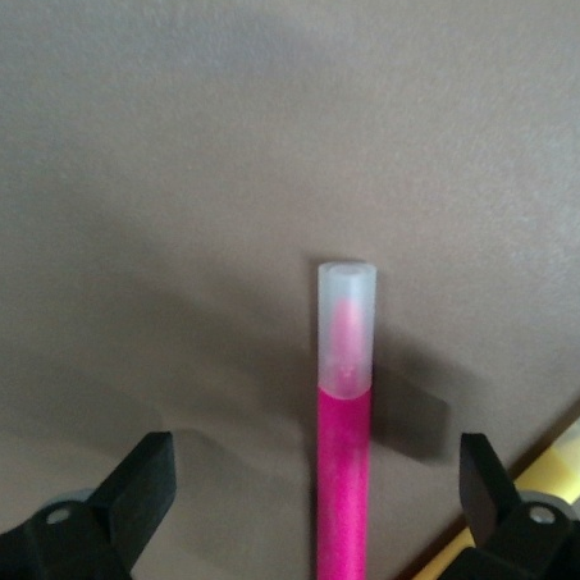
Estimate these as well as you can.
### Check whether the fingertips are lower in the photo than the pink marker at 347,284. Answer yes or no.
Yes

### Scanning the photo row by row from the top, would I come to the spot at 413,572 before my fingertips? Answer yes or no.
No

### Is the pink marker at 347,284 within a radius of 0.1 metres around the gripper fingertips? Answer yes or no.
Yes

